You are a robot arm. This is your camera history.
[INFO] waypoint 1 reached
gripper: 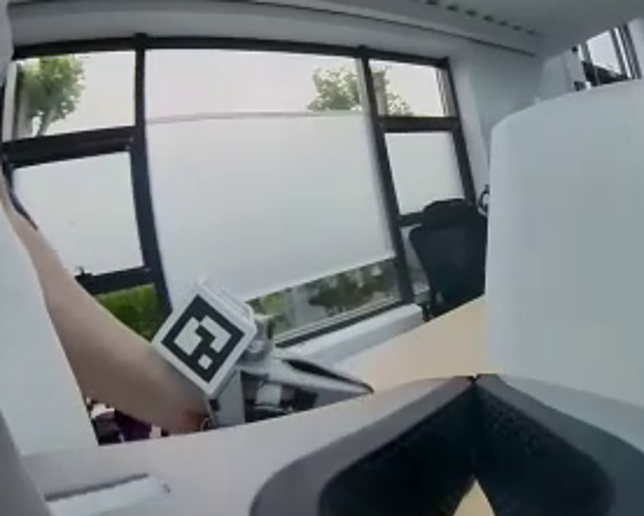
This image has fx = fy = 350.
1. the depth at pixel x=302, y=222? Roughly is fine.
The estimated depth of pixel x=302, y=222 from the camera is 2.6 meters.
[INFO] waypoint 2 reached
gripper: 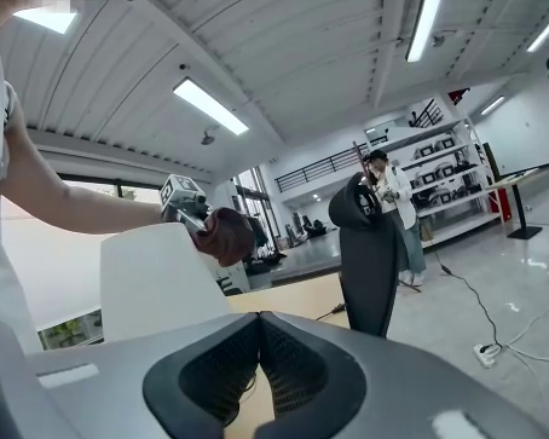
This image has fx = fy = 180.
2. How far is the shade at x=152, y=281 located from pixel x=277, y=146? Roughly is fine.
Measured in 3D, the distance from the shade at x=152, y=281 to pixel x=277, y=146 is 3.7 meters.
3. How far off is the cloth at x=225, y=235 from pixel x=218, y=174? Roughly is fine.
Pixel x=218, y=174 and the cloth at x=225, y=235 are 4.0 meters apart.
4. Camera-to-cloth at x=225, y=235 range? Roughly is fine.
From where the picture was taken, the cloth at x=225, y=235 is about 0.3 meters away.
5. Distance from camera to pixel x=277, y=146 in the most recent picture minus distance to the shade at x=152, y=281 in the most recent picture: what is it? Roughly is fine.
The depth offset of pixel x=277, y=146 in the most recent picture relative to the shade at x=152, y=281 in the most recent picture is 3.3 meters.
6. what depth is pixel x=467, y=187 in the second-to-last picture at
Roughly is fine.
The range from the camera to pixel x=467, y=187 in the second-to-last picture is 3.0 meters.
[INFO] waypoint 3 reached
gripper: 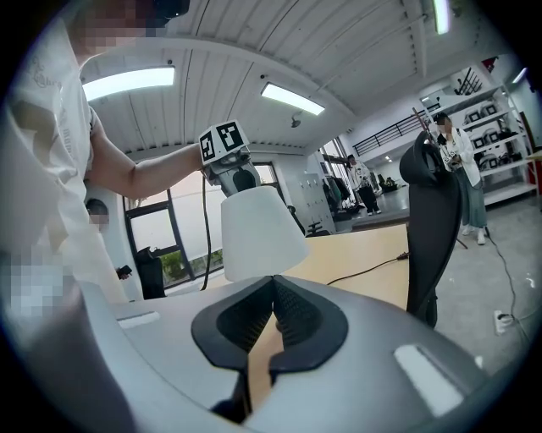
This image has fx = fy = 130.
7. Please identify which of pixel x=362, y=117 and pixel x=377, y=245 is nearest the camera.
Out of pixel x=362, y=117 and pixel x=377, y=245, closest to the camera is pixel x=377, y=245.
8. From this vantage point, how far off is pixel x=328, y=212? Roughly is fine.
Pixel x=328, y=212 has a depth from the camera of 3.1 meters.
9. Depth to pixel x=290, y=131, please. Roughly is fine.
As far as I can tell, pixel x=290, y=131 is 2.7 meters from the camera.
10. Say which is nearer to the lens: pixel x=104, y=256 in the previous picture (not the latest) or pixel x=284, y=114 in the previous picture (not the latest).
When pixel x=104, y=256 in the previous picture (not the latest) and pixel x=284, y=114 in the previous picture (not the latest) are compared by distance to the camera, the closer is pixel x=104, y=256 in the previous picture (not the latest).
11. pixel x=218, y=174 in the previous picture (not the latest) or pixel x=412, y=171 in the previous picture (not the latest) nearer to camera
Of the two, pixel x=218, y=174 in the previous picture (not the latest) and pixel x=412, y=171 in the previous picture (not the latest), the one nearest the camera is pixel x=412, y=171 in the previous picture (not the latest).
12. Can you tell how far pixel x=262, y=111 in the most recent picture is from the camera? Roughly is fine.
Along the camera's viewing axis, pixel x=262, y=111 in the most recent picture is 1.9 meters out.
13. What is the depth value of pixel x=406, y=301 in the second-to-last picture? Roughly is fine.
The estimated depth of pixel x=406, y=301 in the second-to-last picture from the camera is 1.5 meters.
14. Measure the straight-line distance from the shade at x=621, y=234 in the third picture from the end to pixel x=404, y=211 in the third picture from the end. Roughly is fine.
distance from the shade at x=621, y=234 in the third picture from the end to pixel x=404, y=211 in the third picture from the end is roughly 2.8 meters
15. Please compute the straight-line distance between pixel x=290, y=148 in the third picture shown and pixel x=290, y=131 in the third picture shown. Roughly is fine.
In the real scene, pixel x=290, y=148 in the third picture shown and pixel x=290, y=131 in the third picture shown are separated by 0.7 meters, point to point.
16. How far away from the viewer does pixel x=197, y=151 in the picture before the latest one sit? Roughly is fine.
Measured from the camera, pixel x=197, y=151 in the picture before the latest one is 3.0 meters away.
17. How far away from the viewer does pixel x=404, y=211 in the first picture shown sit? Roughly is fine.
Pixel x=404, y=211 in the first picture shown has a depth from the camera of 2.8 meters.
